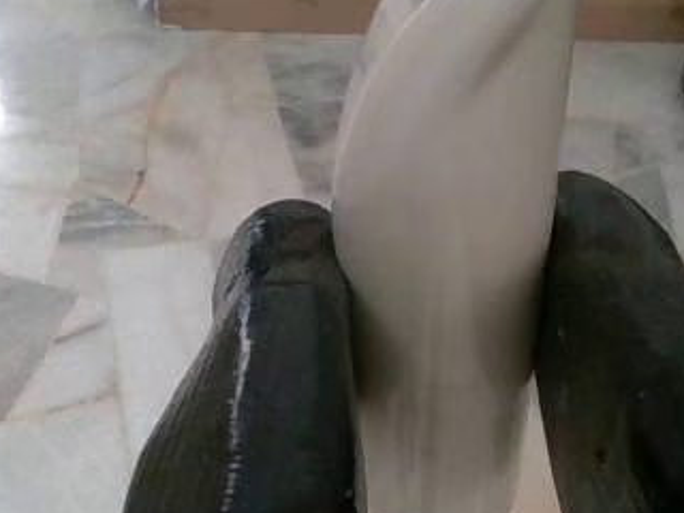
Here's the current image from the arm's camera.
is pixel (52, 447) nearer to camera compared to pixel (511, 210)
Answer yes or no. No.
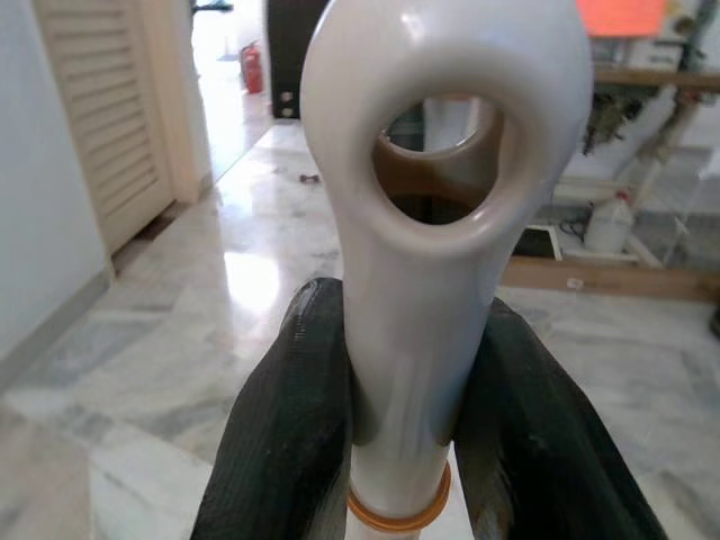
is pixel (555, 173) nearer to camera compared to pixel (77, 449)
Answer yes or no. Yes.
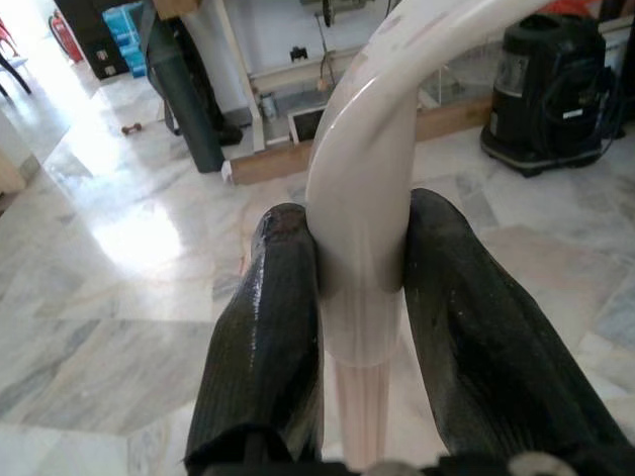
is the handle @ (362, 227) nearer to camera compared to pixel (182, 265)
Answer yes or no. Yes.
